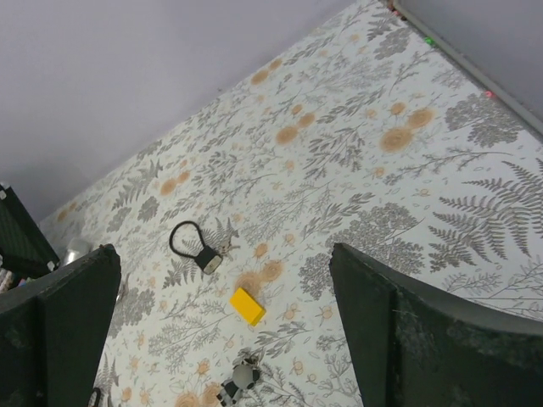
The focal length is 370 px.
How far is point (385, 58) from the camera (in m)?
0.573
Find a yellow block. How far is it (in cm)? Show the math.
Position in the image: (251, 311)
Opposite edges: (234, 294), (260, 320)
Apparent size = √((260 - 234)² + (320 - 294)²) = 37 px
Physical size ≈ 5.0 cm
Distance = focal length · physical size / apparent size = 370 · 5.0 / 37 = 50.0 cm
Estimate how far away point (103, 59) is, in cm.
72.1
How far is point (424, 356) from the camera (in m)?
0.079
